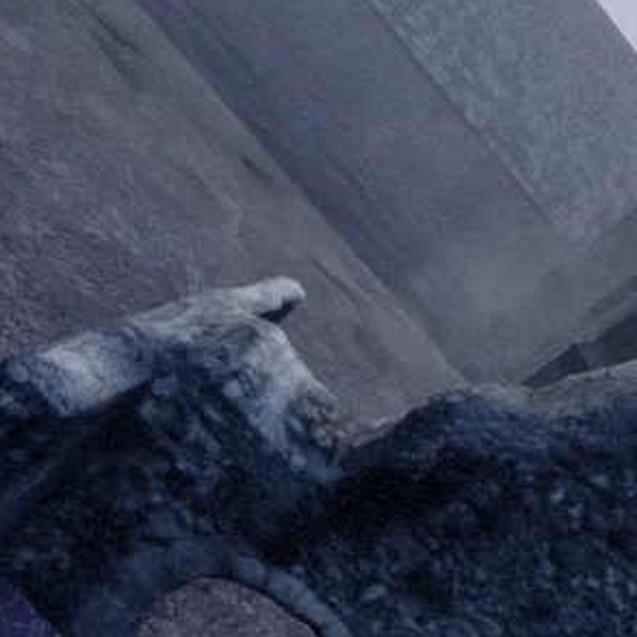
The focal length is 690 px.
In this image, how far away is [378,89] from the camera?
2587cm

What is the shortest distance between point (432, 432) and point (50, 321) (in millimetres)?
3873

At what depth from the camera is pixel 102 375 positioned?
2.98m

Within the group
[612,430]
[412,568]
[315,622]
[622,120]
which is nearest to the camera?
[612,430]

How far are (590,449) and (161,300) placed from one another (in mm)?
5330

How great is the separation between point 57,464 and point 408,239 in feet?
54.6

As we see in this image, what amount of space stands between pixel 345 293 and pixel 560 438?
9198 mm

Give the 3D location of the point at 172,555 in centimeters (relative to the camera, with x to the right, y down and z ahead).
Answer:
(-76, 125, 351)

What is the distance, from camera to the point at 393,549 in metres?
3.14

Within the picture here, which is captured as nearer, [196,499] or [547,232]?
[196,499]

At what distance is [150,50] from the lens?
12.9 metres

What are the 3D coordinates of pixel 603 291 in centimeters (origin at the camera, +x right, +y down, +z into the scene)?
(693, -56, 1668)

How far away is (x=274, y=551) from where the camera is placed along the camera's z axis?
332 centimetres

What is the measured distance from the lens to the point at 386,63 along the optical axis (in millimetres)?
25616

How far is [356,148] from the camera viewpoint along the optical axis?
73.4 feet

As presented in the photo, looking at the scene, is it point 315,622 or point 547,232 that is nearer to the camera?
point 315,622

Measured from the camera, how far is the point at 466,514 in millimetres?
2979

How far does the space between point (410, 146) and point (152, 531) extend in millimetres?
23848

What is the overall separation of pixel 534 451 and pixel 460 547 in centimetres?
57

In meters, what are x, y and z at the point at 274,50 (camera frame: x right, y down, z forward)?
(-1.23, -7.77, 22.56)

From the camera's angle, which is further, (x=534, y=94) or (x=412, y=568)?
(x=534, y=94)

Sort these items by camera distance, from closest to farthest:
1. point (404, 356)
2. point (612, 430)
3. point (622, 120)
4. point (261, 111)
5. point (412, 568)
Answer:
1. point (612, 430)
2. point (412, 568)
3. point (404, 356)
4. point (261, 111)
5. point (622, 120)

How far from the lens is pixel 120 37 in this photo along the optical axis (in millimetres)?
12161
